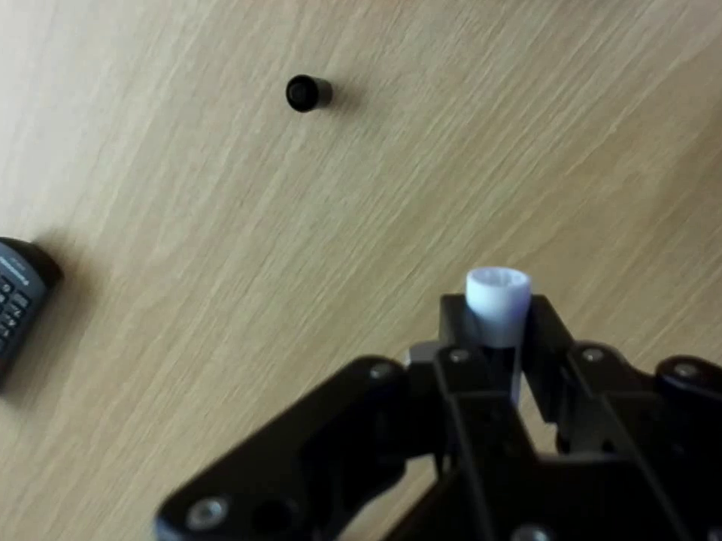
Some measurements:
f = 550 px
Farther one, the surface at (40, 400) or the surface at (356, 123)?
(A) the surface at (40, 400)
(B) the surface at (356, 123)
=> (A) the surface at (40, 400)
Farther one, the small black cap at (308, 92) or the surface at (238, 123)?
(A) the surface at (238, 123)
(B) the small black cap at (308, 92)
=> (A) the surface at (238, 123)
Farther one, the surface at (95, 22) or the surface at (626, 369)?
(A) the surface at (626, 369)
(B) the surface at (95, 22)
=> (B) the surface at (95, 22)
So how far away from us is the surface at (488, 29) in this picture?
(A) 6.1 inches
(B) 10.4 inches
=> (B) 10.4 inches
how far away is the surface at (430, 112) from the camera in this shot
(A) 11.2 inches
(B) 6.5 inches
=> (A) 11.2 inches
